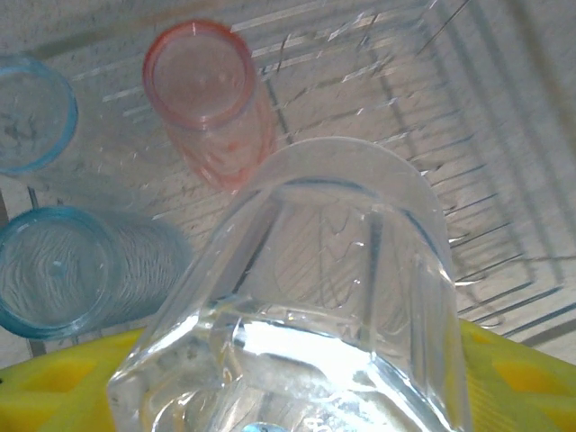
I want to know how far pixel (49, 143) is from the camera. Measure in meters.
0.177 m.
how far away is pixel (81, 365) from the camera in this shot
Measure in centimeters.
6.9 cm.
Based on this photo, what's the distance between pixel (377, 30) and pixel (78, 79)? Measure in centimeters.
31.3 cm.
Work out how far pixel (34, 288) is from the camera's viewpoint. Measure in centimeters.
16.7 cm.
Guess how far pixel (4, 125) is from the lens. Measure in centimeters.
17.5 cm.
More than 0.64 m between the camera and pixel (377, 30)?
No.
